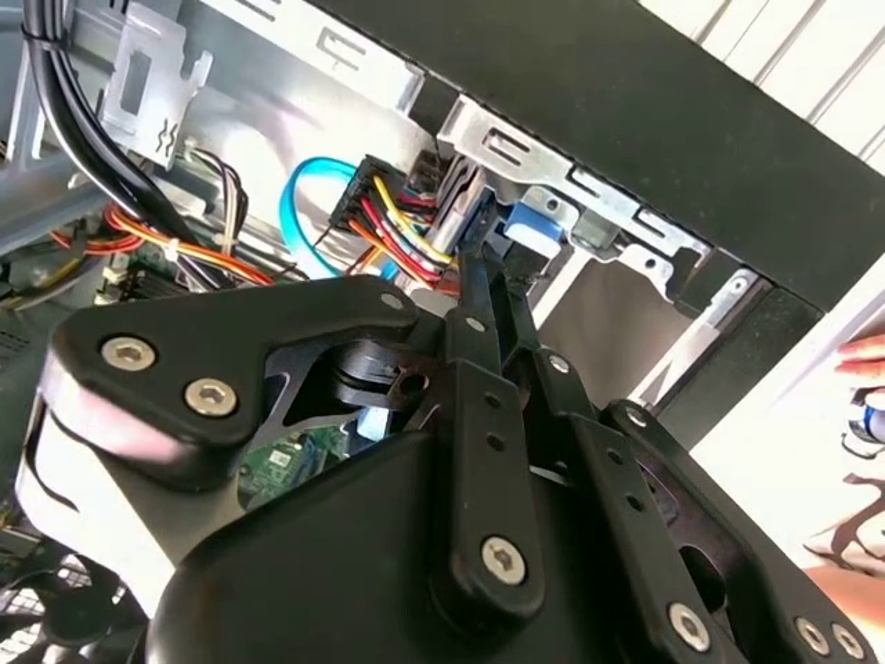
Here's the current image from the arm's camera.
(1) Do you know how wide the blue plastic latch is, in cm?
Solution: 1.1 centimeters.
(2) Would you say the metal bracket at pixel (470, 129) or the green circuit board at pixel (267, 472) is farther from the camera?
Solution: The green circuit board.
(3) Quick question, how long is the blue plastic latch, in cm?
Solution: 1.6 centimeters.
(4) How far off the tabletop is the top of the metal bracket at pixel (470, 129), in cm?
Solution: 17.2 centimeters.
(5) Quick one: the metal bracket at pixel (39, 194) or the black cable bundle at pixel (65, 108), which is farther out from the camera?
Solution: The metal bracket.
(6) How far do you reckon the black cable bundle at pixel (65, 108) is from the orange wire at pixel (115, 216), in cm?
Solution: 5.9 centimeters.
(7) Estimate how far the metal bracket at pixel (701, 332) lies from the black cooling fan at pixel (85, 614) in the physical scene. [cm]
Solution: 38.1 centimeters.
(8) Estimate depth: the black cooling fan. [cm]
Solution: 33.1 centimeters.
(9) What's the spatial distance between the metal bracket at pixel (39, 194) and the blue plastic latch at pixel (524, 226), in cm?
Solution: 20.8 centimeters.
